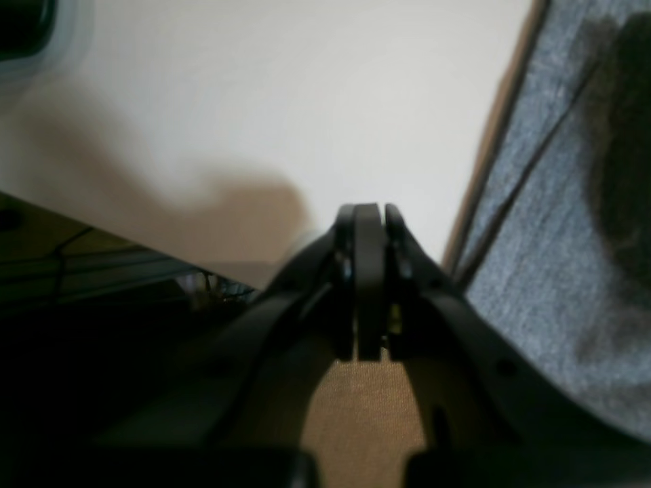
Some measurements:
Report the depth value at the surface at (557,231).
roughly 132 mm
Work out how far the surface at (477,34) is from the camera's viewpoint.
roughly 139 mm
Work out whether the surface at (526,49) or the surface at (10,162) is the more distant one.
the surface at (10,162)
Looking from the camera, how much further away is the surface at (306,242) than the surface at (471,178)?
roughly 24 mm
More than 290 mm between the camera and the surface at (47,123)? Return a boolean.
false
